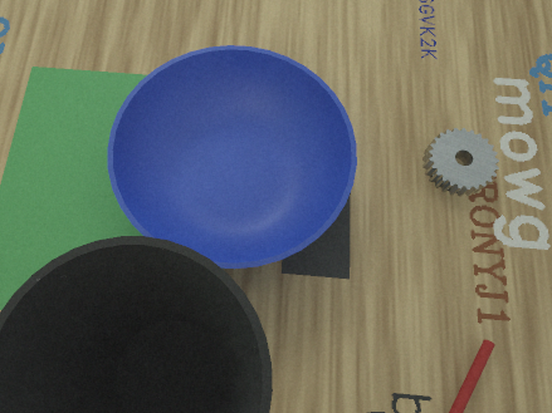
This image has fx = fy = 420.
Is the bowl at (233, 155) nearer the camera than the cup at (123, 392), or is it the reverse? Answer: cup
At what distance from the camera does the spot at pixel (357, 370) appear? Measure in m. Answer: 0.225
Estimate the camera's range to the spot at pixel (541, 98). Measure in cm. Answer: 30.3
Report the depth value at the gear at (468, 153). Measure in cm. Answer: 27.2
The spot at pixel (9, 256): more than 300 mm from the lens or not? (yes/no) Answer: No.
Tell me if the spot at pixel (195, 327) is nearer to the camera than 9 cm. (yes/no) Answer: No.
